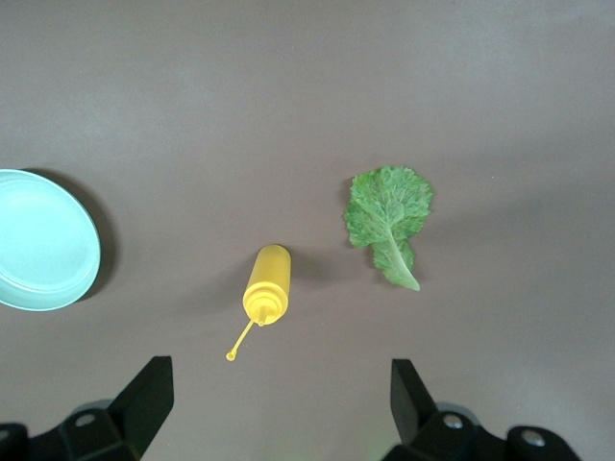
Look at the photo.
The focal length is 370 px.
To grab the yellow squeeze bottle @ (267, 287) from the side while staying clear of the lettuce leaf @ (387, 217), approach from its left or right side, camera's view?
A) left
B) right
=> A
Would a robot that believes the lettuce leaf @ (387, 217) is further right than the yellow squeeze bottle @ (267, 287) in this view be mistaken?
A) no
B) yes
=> A
